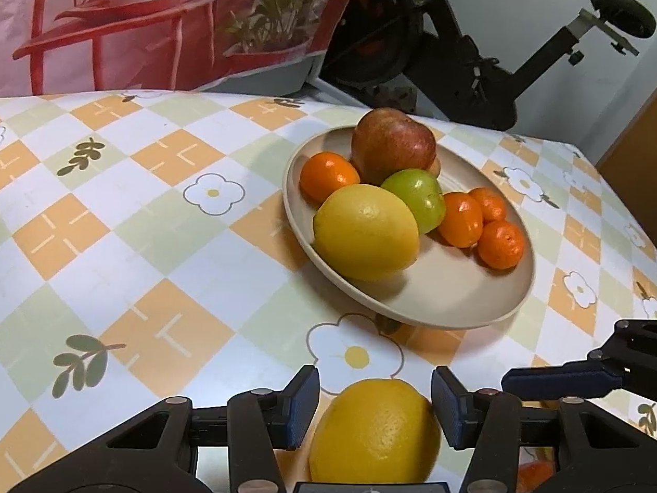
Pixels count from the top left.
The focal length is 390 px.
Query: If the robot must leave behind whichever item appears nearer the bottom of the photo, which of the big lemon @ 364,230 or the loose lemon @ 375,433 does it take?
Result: The big lemon.
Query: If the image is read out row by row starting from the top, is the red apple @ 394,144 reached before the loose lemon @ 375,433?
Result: Yes.
